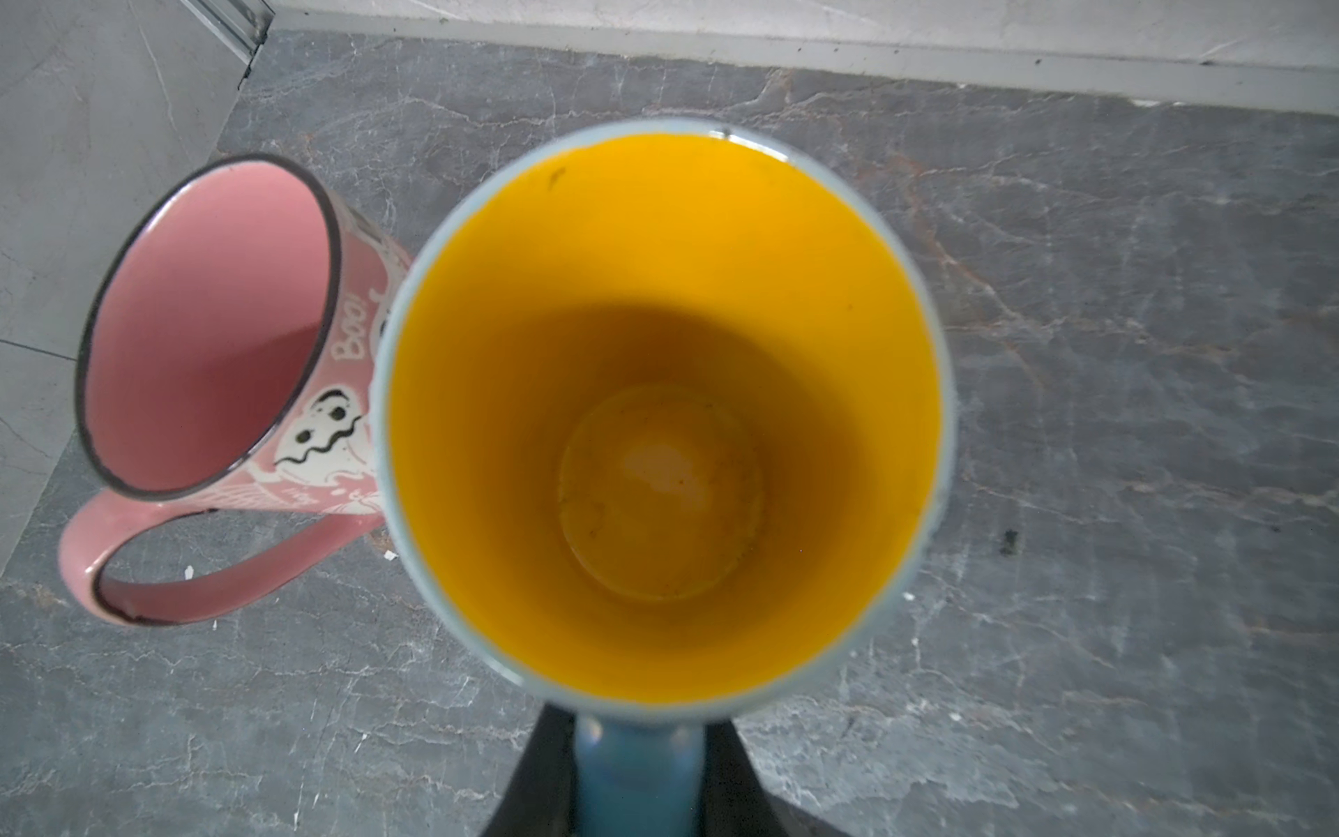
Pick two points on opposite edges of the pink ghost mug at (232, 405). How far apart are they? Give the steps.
Real size ≈ 13.5 cm
Opposite edges: (211, 617), (259, 154)
Size in the image = √((259 − 211)² + (617 − 154)²) = 465 px
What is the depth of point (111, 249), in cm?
36.0
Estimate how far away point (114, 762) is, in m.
0.243
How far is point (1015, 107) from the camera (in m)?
0.195
